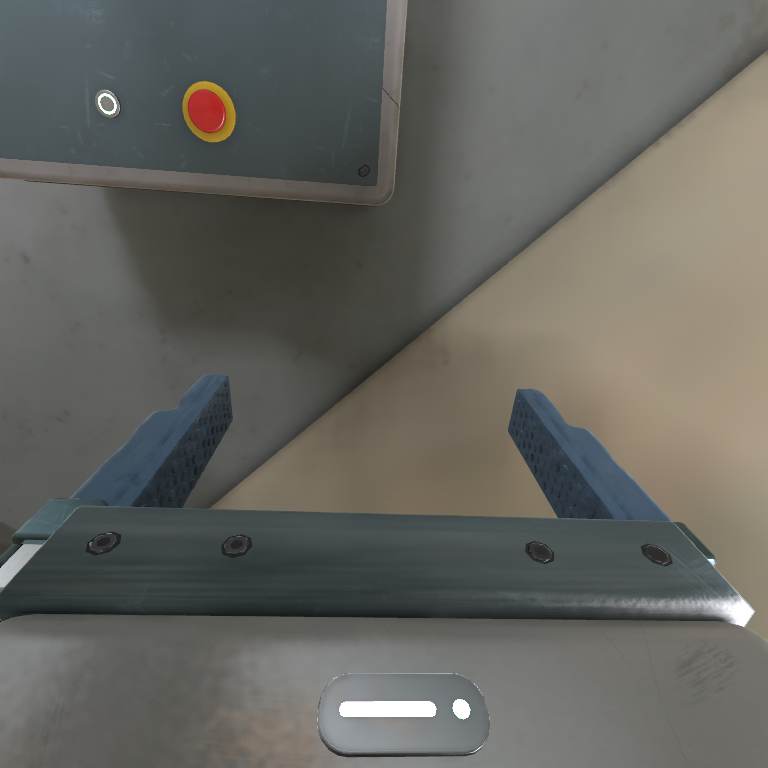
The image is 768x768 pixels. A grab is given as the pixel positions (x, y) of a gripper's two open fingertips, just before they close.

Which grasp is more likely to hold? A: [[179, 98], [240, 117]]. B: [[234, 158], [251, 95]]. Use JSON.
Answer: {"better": "A", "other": "misses"}

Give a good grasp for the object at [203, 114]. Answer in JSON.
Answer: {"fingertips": [[203, 144], [217, 79]]}

